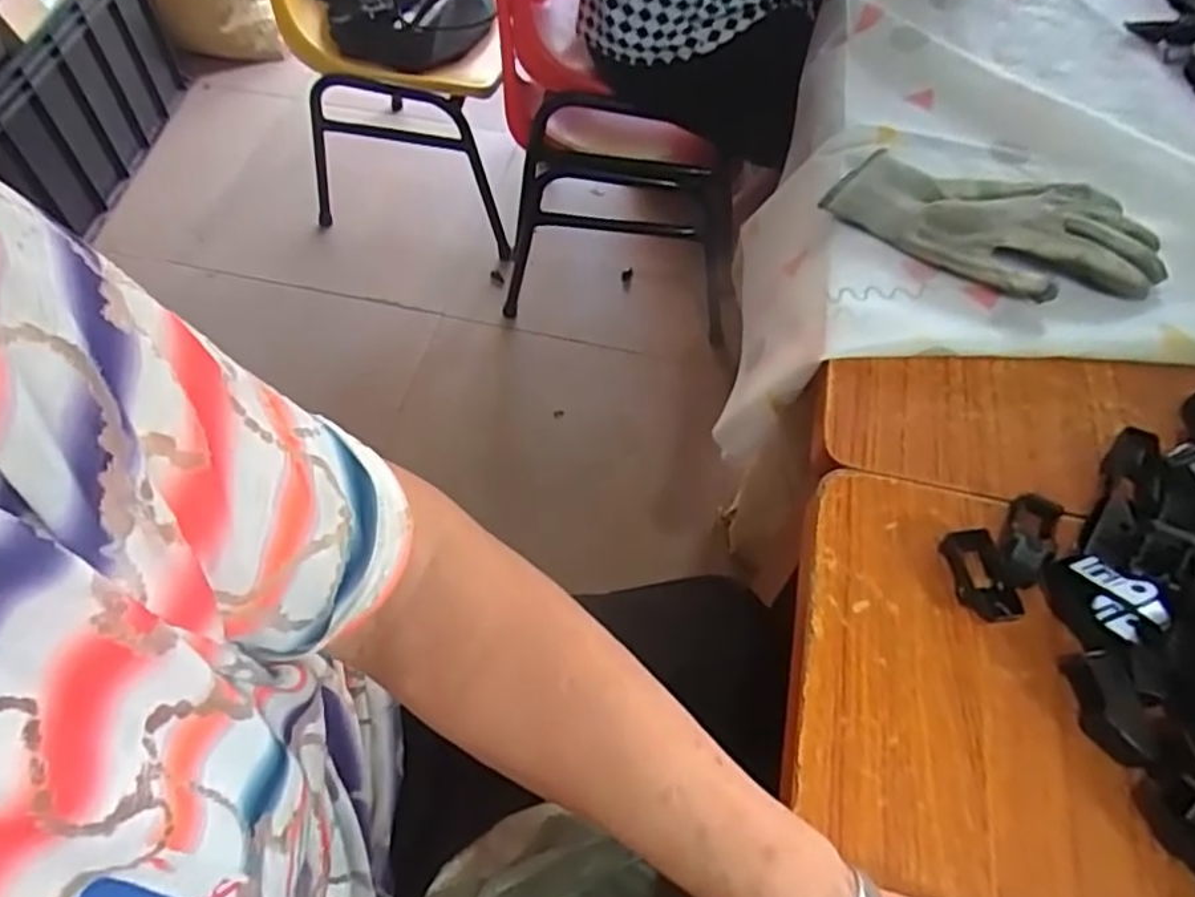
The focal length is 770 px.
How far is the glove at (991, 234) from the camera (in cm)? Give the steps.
Edges: (818, 203), (1164, 262)
Actual size ≈ 24.9 cm
Size in the image = √((1164 - 818)² + (262 - 203)²) = 351 px
Distance from the camera = focal length · actual size / size in the image = 770 · 24.9 / 351 = 54.6 cm
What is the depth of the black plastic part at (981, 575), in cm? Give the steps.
Edges: (955, 530), (1000, 622)
Actual size ≈ 5.4 cm
Size in the image = √((1000 - 955)² + (622 - 530)²) = 102 px
Distance from the camera = focal length · actual size / size in the image = 770 · 5.4 / 102 = 40.8 cm
